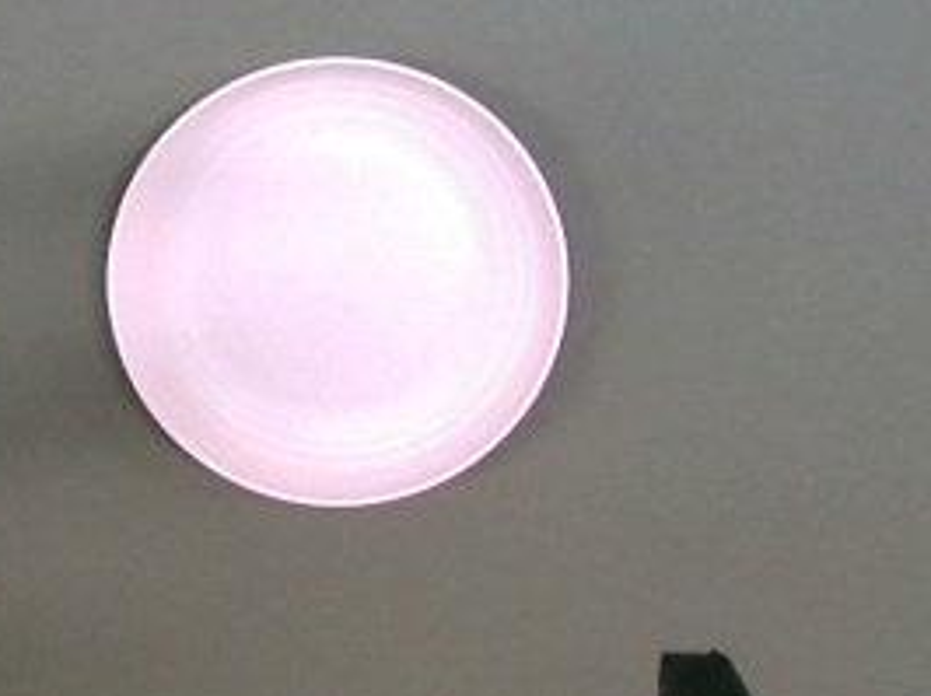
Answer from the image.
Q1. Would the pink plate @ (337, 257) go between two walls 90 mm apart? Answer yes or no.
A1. No

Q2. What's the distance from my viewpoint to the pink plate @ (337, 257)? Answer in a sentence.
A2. The range from the camera to the pink plate @ (337, 257) is 0.593 m.

